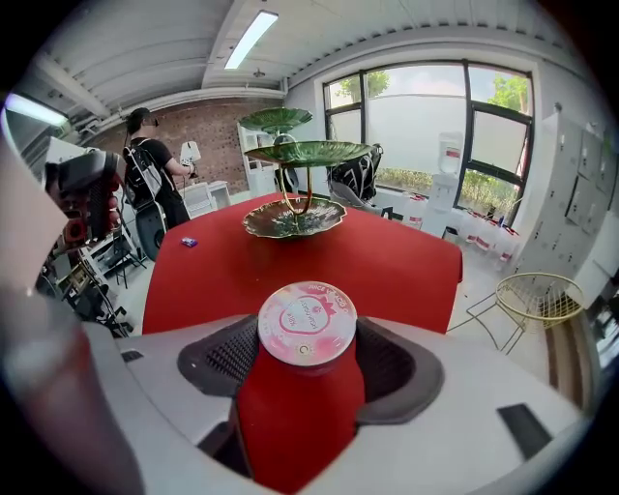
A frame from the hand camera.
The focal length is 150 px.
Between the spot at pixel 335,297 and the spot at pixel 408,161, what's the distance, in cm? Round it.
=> Roughly 285 centimeters.
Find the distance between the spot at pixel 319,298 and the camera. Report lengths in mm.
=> Roughly 97 millimeters.
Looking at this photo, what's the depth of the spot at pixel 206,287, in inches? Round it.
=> Roughly 9 inches.
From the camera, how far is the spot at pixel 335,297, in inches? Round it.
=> Roughly 4 inches.
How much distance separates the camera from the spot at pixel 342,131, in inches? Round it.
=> Roughly 100 inches.
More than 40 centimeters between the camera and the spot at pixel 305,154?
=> No.
